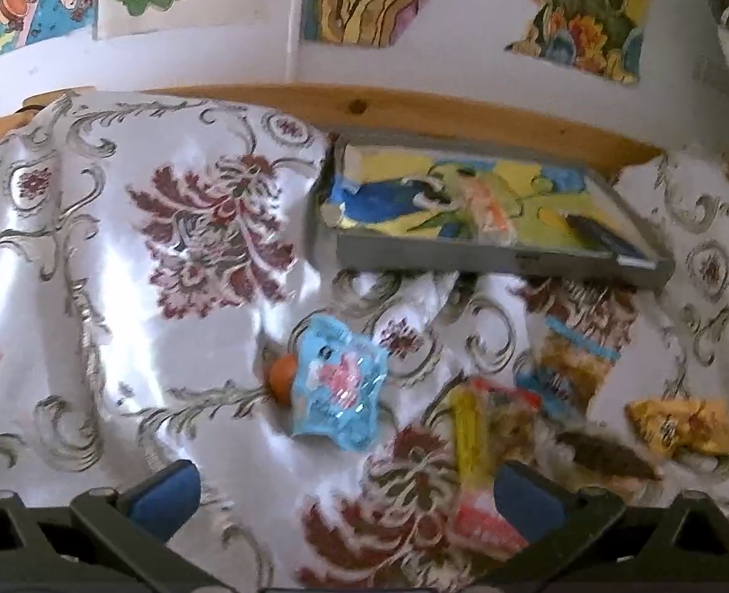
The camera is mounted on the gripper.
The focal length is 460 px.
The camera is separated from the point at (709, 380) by 13.5 inches.
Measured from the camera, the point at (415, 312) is 14.7 inches away.
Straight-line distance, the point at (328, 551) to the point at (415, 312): 8.2 inches.
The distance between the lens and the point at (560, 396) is 12.9 inches.
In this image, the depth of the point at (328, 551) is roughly 8.3 inches.
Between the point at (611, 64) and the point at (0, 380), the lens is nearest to the point at (0, 380).
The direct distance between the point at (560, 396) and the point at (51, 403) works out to 14.1 inches.
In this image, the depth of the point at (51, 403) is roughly 9.0 inches.
